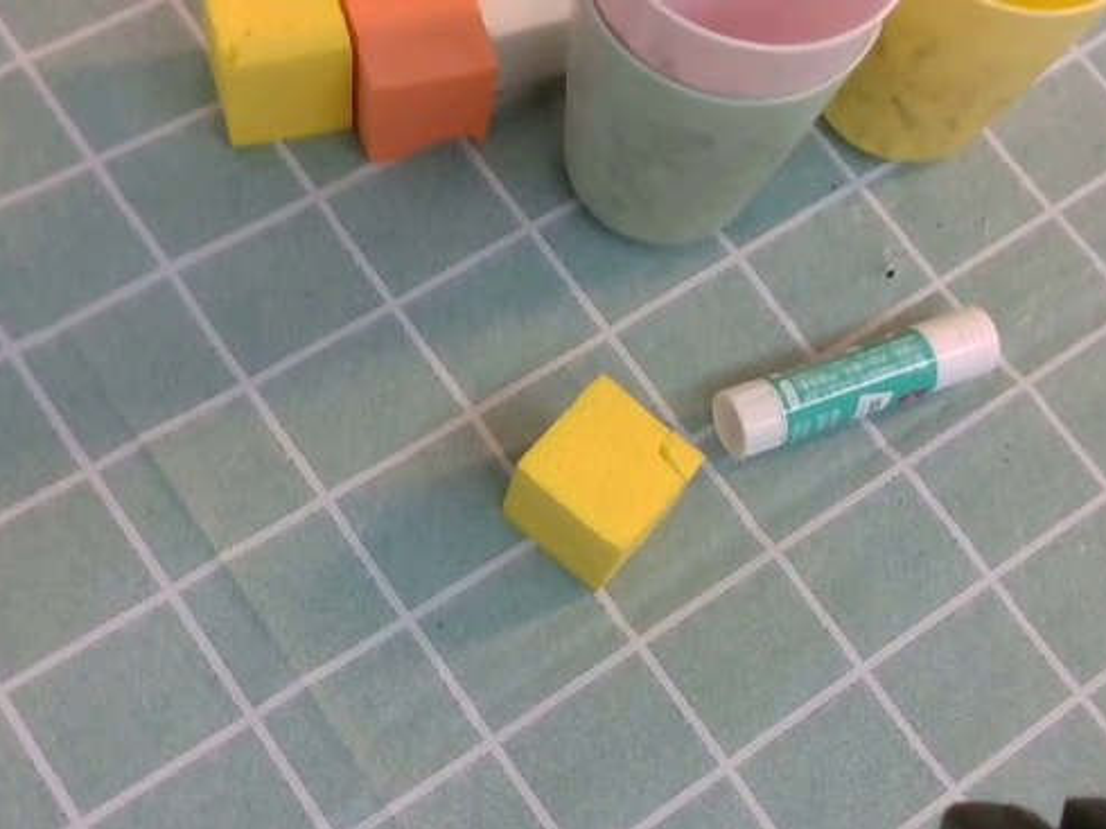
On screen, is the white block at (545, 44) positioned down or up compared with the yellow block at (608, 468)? up
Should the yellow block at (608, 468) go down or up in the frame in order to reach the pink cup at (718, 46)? up
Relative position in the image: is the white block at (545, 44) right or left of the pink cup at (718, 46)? left
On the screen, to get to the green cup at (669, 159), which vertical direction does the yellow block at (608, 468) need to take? up
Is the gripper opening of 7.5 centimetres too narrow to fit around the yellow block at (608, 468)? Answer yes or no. No
